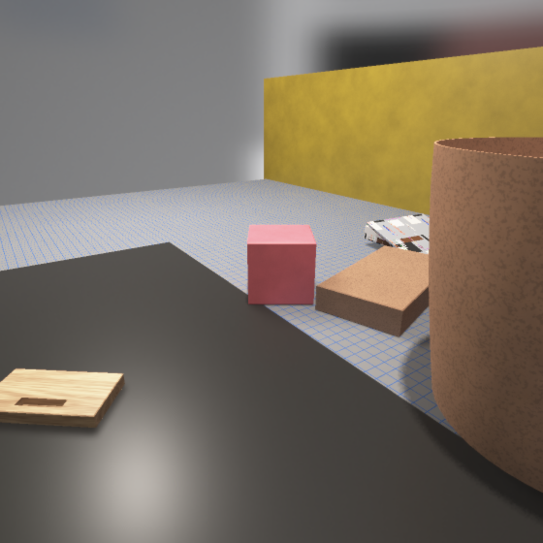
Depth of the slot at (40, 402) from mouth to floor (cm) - 0.5cm
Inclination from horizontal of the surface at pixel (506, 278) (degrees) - 83°
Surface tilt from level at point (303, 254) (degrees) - 90°
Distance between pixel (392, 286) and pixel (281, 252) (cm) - 10.4cm
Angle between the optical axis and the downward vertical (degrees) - 69°
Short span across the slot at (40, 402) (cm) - 0.7cm
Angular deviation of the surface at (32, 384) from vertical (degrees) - 90°
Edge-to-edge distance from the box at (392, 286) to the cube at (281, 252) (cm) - 0.6cm
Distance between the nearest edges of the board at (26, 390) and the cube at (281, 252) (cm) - 14.2cm
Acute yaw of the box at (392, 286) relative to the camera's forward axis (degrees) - 38°
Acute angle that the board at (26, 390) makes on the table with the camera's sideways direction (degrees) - 4°
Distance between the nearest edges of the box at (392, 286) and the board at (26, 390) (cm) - 17.8cm
